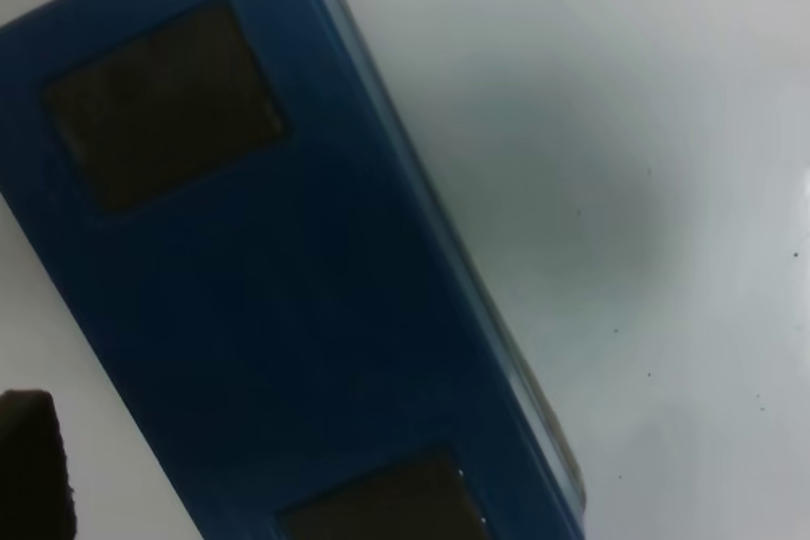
> The gripper must shift which way to line up with the eraser seen at (268, 261), left or right?
Pretty sure it's left.
> How much further along its pointing direction must the tool tip go to reach the level of the eraser seen at (268, 261)? Round it.
Close to 3 centimetres.
